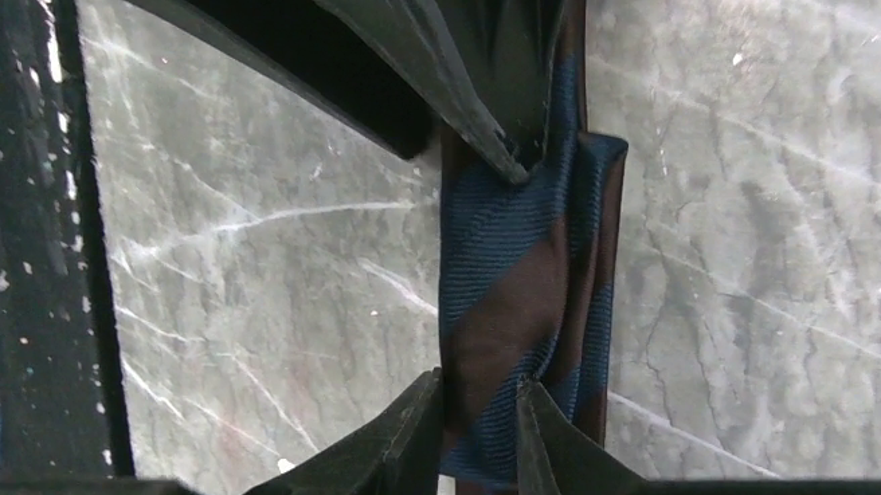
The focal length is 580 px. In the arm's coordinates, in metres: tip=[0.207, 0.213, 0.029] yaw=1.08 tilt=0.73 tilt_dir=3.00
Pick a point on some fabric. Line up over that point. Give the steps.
Fabric: at (525, 232)
Where the gripper would land: (476, 389)
Gap right in the picture: about 0.012 m
Gap up in the picture: about 0.041 m
Picture right, in the arm's axes = (cos(yaw), sin(yaw)) = (cos(1.08), sin(1.08)) = (0.471, 0.882)
Picture up, in the arm's axes = (-sin(yaw), cos(yaw)) = (-0.882, 0.471)
Move = gap right * picture right + gap up * picture up = 0.012 * (0.471, 0.882) + 0.041 * (-0.882, 0.471) = (-0.031, 0.030) m
Target = tip + move = (0.207, 0.213) + (-0.031, 0.030) = (0.176, 0.243) m
Distance to move = sqrt((-0.031)^2 + 0.030^2) = 0.043 m
Lined up already (within 0.02 m)? 0.043 >= 0.02, so no
